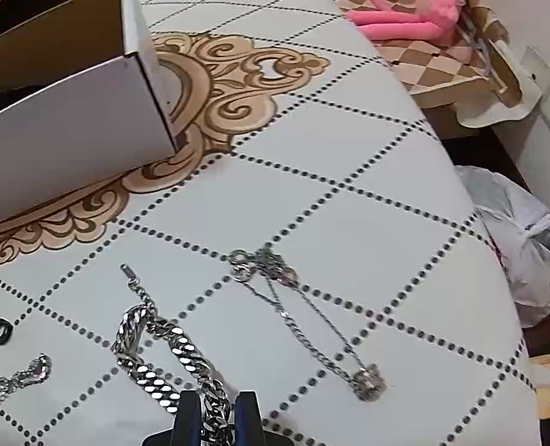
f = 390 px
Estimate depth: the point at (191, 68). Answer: Around 252 millimeters
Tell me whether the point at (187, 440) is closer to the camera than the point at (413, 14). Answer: Yep
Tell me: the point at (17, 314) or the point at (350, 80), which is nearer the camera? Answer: The point at (17, 314)
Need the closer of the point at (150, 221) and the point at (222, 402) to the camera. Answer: The point at (222, 402)
